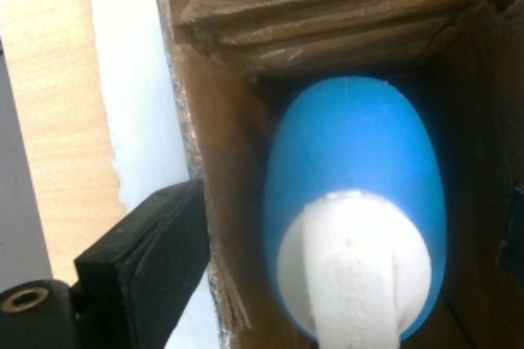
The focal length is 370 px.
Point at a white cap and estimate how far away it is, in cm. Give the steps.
Pixel: (354, 263)
Edges: (304, 210), (400, 331)
Size in the image = √((400 − 304)² + (331 − 210)²) = 154 px
Physical size ≈ 3.1 cm
Depth = focal length × physical size / size in the image = 370 × 3.1 / 154 = 7.4 cm
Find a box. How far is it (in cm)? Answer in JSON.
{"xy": [450, 31], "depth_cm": 15.5}
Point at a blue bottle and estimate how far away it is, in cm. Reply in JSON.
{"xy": [356, 215], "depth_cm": 7.6}
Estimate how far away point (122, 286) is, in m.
0.06
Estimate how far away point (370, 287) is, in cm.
6.9
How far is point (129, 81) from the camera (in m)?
0.28
